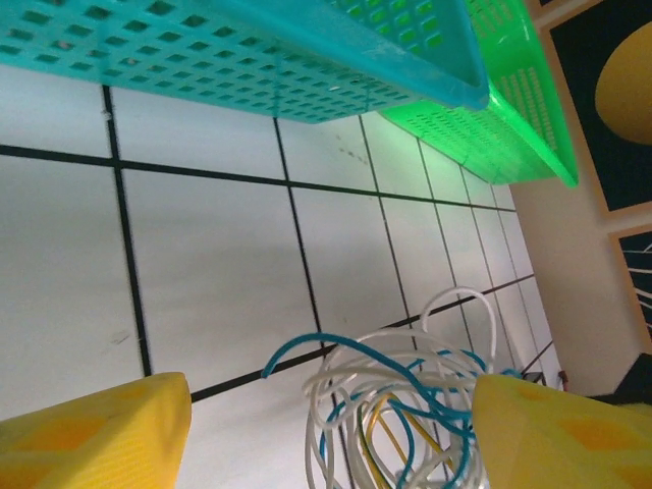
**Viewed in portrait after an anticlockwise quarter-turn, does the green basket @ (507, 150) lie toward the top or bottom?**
top

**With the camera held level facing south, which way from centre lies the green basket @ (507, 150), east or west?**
west

